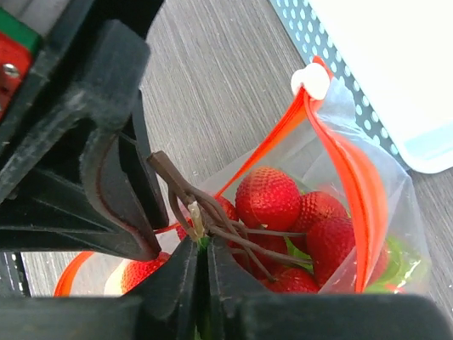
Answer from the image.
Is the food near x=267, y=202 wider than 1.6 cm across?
Yes.

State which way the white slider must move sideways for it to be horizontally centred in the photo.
Left.

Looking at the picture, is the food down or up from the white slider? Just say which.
Down.

